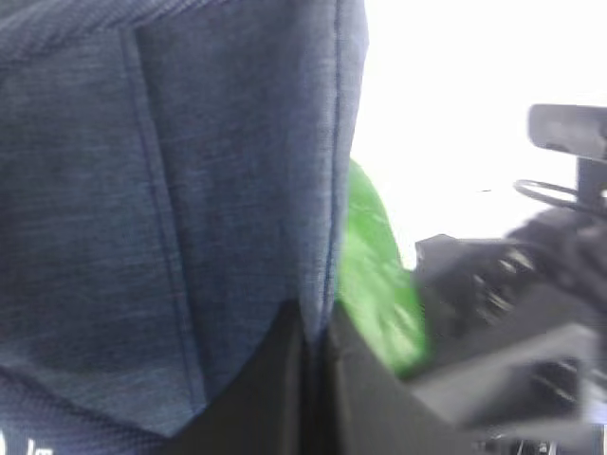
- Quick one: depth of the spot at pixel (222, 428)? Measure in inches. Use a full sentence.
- The distance between the lens and the spot at pixel (222, 428) is 2.6 inches.
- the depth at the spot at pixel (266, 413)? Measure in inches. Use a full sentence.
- In this image, the depth of the spot at pixel (266, 413) is roughly 2.8 inches.
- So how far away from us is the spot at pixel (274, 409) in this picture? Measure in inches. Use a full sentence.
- Measured from the camera, the spot at pixel (274, 409) is 2.8 inches away.
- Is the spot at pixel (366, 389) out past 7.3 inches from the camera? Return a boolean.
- false
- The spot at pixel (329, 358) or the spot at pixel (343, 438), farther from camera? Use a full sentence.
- From the camera's viewpoint, the farther of the spot at pixel (329, 358) and the spot at pixel (343, 438) is the spot at pixel (329, 358).
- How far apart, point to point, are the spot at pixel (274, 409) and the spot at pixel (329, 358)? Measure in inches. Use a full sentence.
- The segment joining the spot at pixel (274, 409) and the spot at pixel (329, 358) has a length of 0.8 inches.
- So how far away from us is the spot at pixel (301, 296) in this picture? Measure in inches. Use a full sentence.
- Seen from the camera, the spot at pixel (301, 296) lies at a depth of 4.4 inches.
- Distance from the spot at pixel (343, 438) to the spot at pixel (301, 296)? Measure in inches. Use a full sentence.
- The estimated distance from the spot at pixel (343, 438) to the spot at pixel (301, 296) is 1.9 inches.
